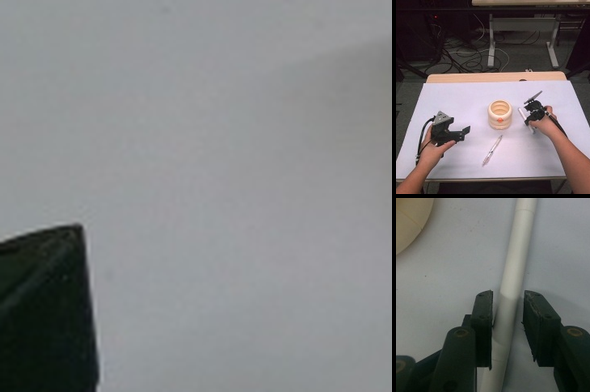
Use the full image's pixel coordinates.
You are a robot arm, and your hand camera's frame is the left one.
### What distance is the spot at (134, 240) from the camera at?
approx. 0.223 meters

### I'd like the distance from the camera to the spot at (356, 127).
approx. 0.259 meters

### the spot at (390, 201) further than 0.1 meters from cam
yes

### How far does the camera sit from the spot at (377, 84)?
approx. 0.277 meters

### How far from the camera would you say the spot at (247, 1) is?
approx. 0.316 meters

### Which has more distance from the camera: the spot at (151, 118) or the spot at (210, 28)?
the spot at (210, 28)

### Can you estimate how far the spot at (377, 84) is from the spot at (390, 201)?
approx. 0.063 meters

